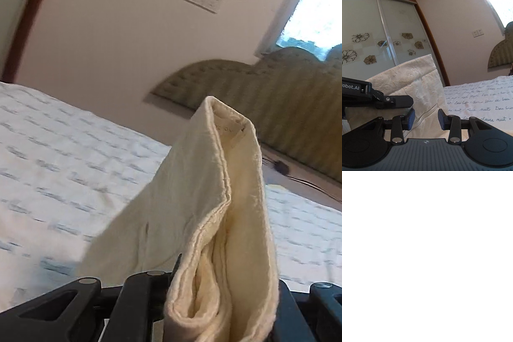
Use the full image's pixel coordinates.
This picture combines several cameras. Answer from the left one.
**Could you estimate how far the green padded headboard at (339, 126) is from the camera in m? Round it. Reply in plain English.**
It's 1.6 m away.

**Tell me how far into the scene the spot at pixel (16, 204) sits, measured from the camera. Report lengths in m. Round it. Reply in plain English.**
It's 0.4 m away.

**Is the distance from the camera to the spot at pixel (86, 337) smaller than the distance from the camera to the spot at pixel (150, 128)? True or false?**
True

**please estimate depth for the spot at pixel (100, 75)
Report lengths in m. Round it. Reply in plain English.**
It's about 1.5 m away.

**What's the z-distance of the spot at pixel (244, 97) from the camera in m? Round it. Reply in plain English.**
I'd estimate 1.5 m.

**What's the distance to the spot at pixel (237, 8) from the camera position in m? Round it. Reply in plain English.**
1.4 m or so.

